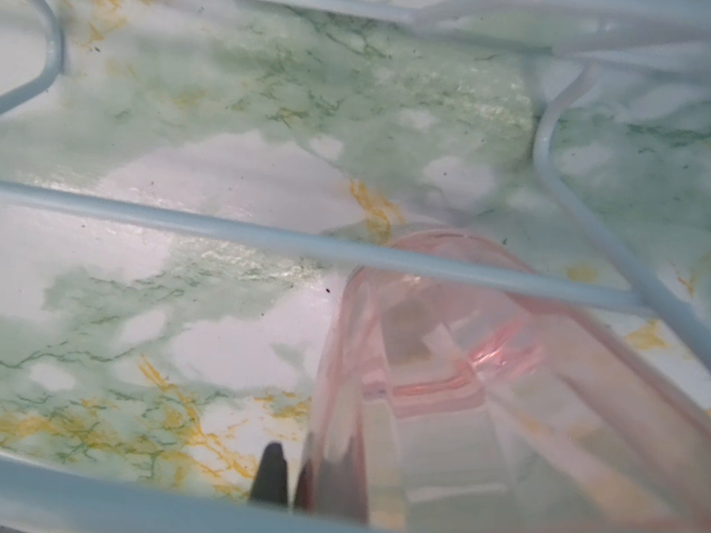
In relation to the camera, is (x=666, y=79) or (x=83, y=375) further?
(x=83, y=375)

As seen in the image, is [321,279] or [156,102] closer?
[156,102]

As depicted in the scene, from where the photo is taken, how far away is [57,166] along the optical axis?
0.448 feet

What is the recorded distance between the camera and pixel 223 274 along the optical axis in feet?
0.509

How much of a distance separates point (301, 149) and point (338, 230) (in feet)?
0.092

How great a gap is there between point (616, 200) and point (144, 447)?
190 mm

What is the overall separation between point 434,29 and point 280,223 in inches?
2.84

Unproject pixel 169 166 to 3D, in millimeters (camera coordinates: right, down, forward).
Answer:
(-60, -31, 139)

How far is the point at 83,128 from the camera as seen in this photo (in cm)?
13.2

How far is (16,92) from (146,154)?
4.5 cm

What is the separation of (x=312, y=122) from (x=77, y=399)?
13.7 centimetres

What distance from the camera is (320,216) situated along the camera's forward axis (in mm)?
149

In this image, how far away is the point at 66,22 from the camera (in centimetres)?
12.0

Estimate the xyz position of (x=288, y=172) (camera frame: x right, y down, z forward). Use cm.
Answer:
(-2.1, -2.9, 14.3)

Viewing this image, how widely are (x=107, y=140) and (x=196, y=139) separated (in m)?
0.030

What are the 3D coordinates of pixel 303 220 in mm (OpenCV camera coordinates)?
(-17, -15, 149)

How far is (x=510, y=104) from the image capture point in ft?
0.456

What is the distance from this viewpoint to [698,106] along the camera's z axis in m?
0.143

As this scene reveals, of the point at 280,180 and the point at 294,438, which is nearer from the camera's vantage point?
the point at 280,180

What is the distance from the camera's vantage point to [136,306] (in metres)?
0.158

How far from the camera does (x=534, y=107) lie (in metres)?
0.140
